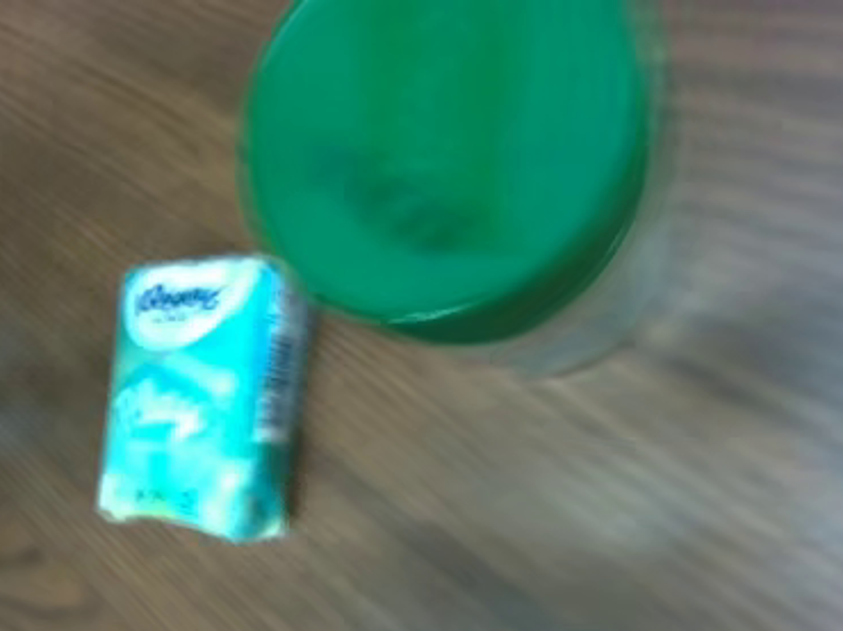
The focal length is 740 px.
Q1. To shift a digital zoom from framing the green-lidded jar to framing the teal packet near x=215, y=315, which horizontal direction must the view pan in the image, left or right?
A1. Left.

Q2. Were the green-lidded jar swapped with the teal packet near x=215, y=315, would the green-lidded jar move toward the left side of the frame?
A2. Yes.

